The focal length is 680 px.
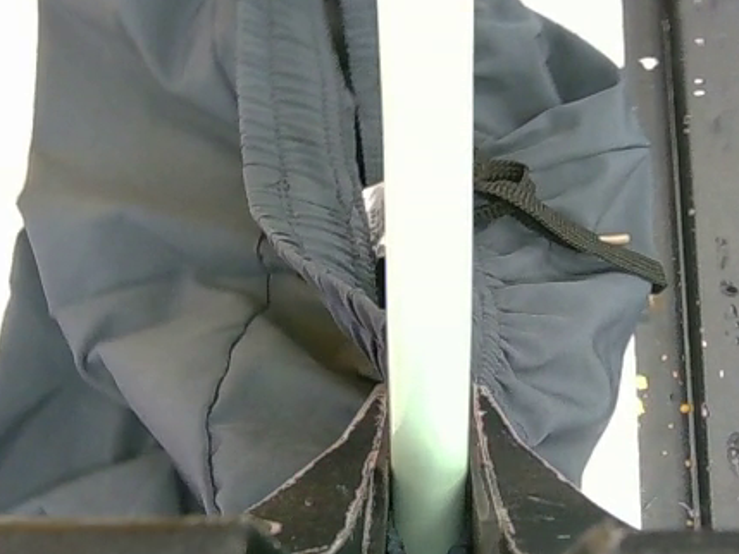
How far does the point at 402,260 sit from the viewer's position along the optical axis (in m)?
0.10

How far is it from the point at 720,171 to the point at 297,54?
0.20 metres

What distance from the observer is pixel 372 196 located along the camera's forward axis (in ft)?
0.86

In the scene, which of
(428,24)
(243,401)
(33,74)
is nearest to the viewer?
(428,24)

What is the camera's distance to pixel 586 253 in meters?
0.27

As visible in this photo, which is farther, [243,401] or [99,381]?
[99,381]

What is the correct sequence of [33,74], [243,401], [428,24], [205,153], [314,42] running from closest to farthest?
[428,24] → [243,401] → [314,42] → [205,153] → [33,74]

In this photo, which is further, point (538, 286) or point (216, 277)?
point (216, 277)

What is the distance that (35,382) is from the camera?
312mm

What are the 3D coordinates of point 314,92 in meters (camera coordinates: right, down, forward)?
(-0.021, -0.073, 0.275)

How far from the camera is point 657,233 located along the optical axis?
11.93 inches

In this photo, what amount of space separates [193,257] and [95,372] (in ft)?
0.21

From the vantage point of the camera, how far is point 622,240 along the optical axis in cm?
27.5

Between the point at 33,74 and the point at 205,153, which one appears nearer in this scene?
the point at 205,153

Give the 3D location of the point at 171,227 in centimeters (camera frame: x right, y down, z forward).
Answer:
(-8.2, -2.0, 29.4)

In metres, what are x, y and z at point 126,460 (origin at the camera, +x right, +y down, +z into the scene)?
(-0.106, 0.081, 0.303)

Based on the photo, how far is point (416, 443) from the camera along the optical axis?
0.331ft

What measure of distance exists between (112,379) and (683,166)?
27.3 cm

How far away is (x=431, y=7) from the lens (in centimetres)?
9.0

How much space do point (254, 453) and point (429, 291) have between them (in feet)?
0.59

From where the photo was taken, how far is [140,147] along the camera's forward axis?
12.38 inches
